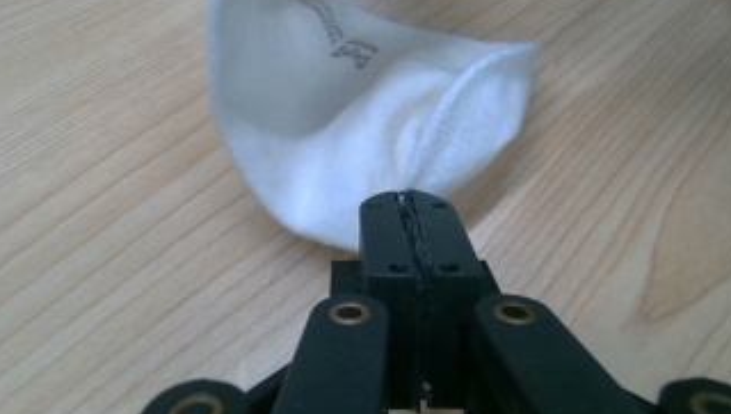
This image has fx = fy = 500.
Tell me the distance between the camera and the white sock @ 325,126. 118 millimetres
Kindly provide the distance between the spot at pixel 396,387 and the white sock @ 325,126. 64 millimetres
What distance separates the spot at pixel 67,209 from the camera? 137 millimetres
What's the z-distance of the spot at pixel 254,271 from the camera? 125 millimetres
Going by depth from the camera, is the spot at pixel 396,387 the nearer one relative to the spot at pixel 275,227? Yes
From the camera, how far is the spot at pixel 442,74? 123 millimetres
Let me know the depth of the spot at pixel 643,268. 119 millimetres
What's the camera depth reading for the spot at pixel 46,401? 113 millimetres
